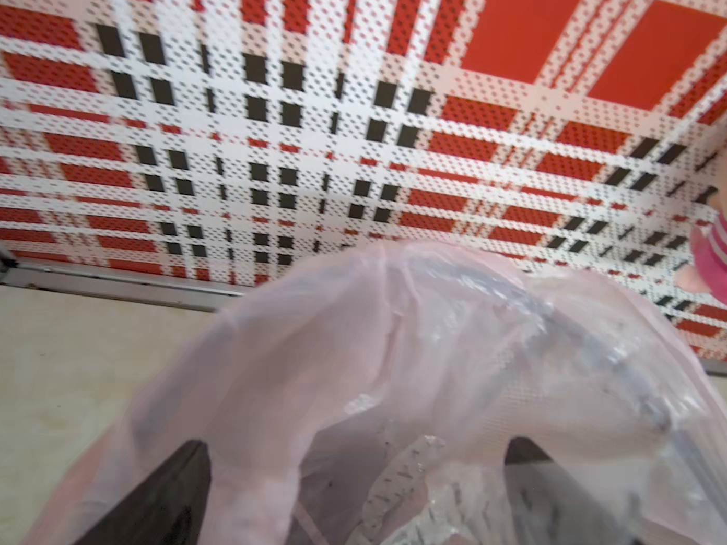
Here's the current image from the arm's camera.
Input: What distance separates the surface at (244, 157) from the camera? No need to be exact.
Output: 0.34 m
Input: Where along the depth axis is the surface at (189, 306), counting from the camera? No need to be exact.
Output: 0.44 m
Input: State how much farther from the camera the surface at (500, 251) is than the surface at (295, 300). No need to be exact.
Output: 0.31 m
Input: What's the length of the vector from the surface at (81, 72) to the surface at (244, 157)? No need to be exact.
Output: 0.14 m
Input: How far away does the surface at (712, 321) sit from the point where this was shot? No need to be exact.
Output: 0.55 m
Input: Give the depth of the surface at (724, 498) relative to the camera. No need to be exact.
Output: 0.14 m
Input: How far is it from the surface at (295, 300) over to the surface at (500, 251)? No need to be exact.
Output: 0.37 m
